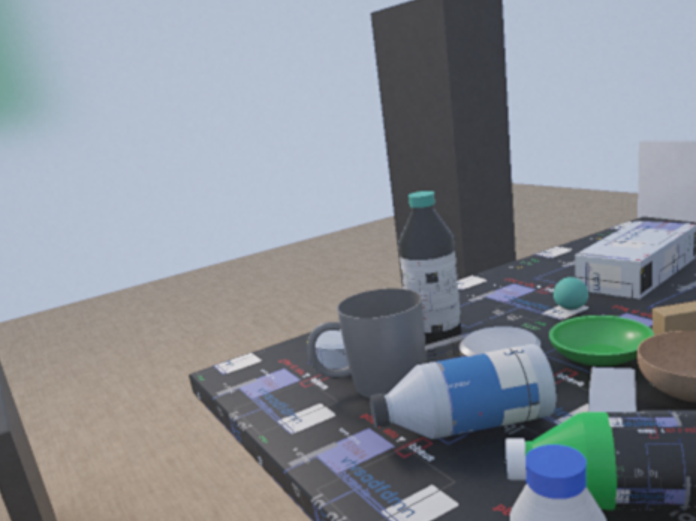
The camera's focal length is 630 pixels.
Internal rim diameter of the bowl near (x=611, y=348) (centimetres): 9.8 cm
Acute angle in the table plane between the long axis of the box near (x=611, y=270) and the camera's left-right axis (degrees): 44°
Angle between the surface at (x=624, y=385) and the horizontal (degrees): 0°
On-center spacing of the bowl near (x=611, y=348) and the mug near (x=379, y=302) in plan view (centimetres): 23.3 cm
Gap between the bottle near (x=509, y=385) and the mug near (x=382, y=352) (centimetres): 4.3 cm
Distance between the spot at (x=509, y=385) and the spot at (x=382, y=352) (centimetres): 14.1 cm
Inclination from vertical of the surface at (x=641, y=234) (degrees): 90°
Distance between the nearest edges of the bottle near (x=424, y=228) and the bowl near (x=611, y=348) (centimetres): 12.2 cm
